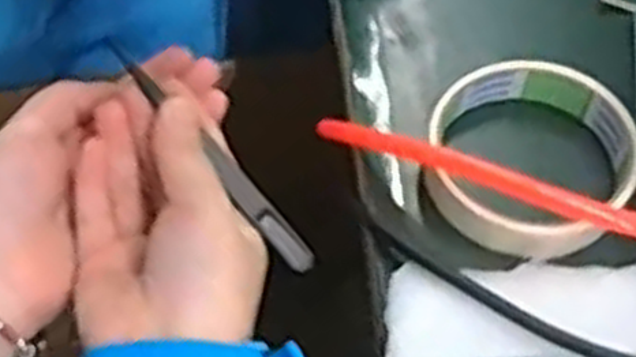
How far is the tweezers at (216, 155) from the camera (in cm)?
39.8
